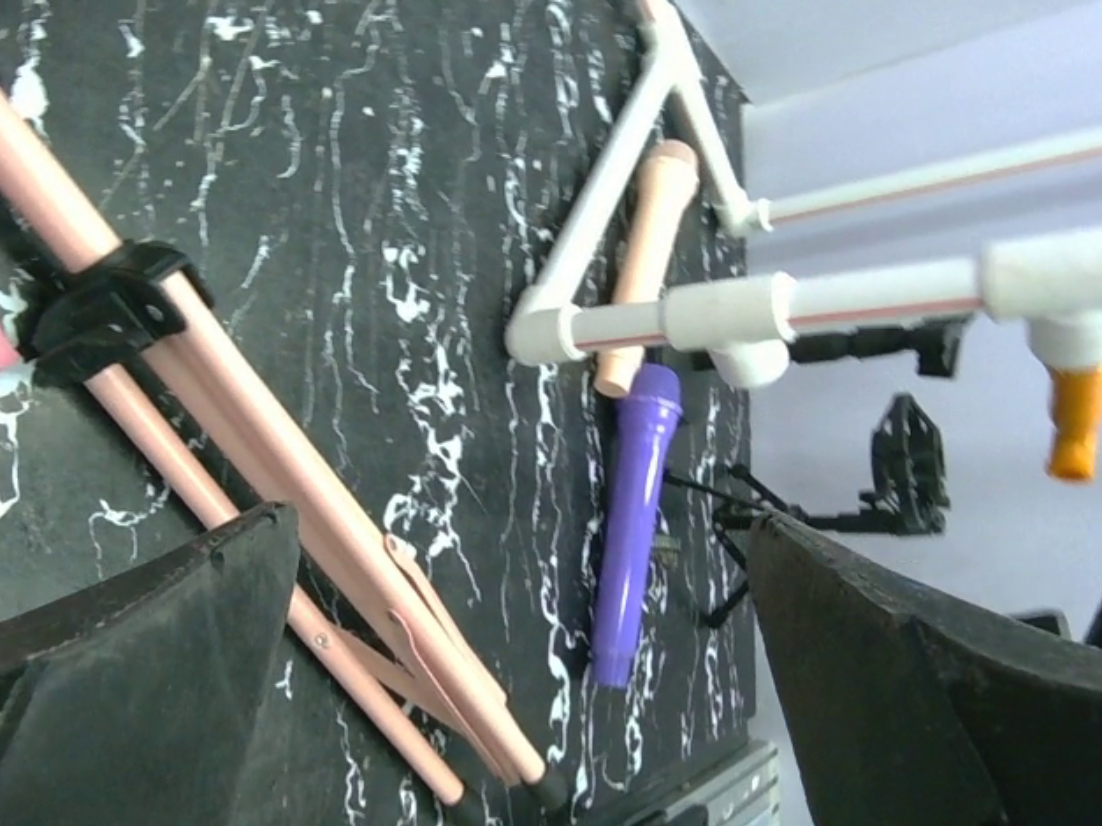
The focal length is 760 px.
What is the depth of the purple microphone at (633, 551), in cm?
53.9
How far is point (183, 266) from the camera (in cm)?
24.7
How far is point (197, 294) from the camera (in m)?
0.253
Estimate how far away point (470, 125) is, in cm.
46.1
